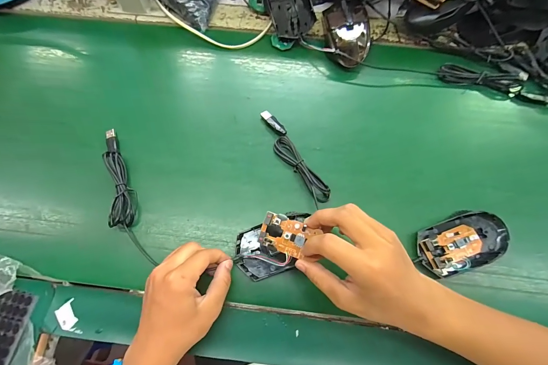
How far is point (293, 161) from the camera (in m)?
0.355
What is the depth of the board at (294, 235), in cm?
28.5
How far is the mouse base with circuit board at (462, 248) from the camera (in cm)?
33.2
